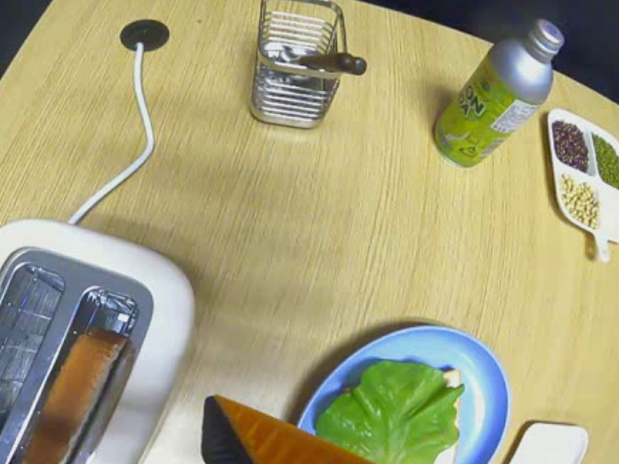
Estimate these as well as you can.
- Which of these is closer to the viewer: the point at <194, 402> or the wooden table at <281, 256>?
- The point at <194, 402>
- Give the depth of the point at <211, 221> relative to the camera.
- 16.0 in
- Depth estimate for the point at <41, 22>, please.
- 17.9 in
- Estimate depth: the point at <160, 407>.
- 7.8 in
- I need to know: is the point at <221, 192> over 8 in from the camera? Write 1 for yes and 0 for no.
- 1
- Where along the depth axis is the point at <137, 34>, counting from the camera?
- 18.2 in
